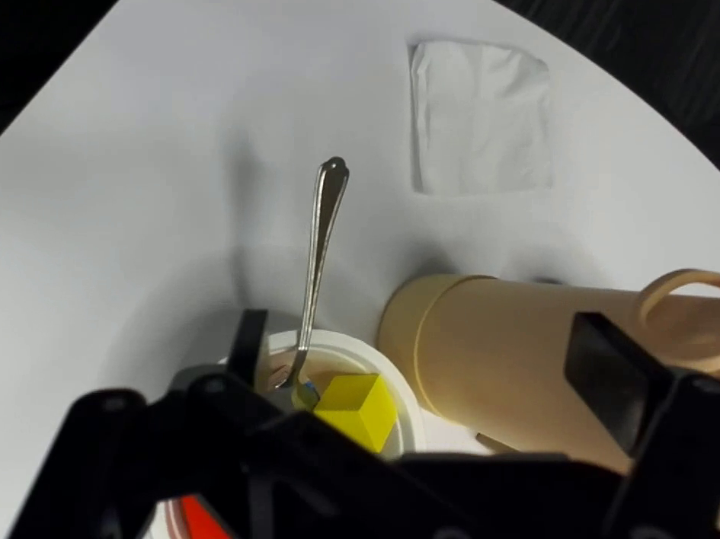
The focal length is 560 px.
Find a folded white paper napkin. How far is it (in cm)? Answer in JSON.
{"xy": [481, 116], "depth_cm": 39.0}
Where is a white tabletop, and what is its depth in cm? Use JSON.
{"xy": [48, 220], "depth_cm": 29.3}
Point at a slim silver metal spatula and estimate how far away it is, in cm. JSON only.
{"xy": [316, 258], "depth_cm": 27.7}
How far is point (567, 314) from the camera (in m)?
0.257
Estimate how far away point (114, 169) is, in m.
0.305
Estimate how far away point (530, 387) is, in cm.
25.5
